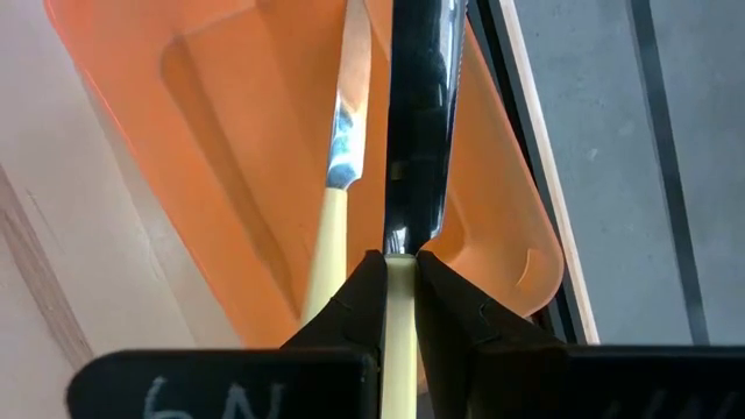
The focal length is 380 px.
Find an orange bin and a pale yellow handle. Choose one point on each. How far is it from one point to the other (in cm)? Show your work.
Orange bin: pixel (207, 71), depth ≈ 18.5 cm
Pale yellow handle: pixel (327, 278), depth ≈ 14.4 cm
Offset in the image plane ≈ 11.4 cm
Depth offset = 18.5 - 14.4 = 4.1 cm
Total distance = sqrt(offset in the image plane^2 + depth offset^2) = sqrt(11.4^2 + 4.1^2) = 12.1 cm
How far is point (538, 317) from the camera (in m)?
0.23
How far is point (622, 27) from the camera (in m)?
1.14
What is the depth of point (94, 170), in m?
0.18
